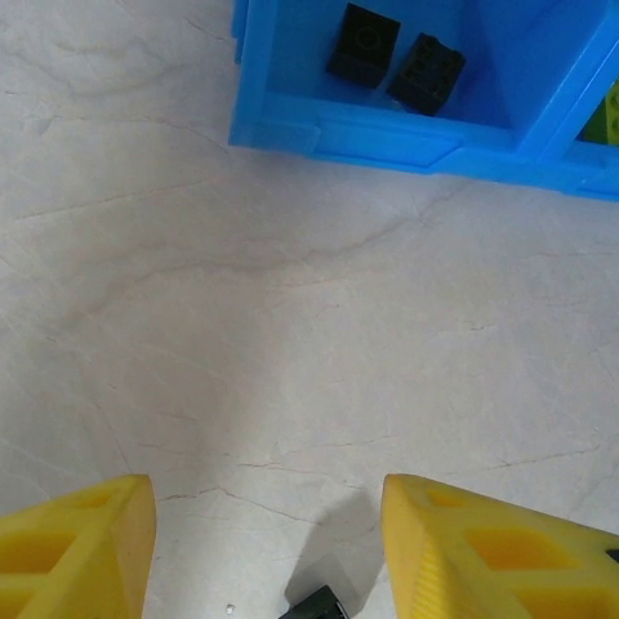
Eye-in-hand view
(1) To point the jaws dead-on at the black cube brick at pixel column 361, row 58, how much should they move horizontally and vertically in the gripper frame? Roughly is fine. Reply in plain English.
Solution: To line the gripper up with the black cube brick at pixel column 361, row 58 in its own frame, it should move 5 cm to the right and 8 cm up.
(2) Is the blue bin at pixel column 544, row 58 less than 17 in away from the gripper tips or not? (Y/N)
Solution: Y
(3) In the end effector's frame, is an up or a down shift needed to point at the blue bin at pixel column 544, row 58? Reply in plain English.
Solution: In the tool frame, the vertical direction toward the blue bin at pixel column 544, row 58 is up.
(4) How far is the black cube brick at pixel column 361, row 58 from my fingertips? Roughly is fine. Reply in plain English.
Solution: Distance from the claw tips to the black cube brick at pixel column 361, row 58 is estimated at 26 cm.
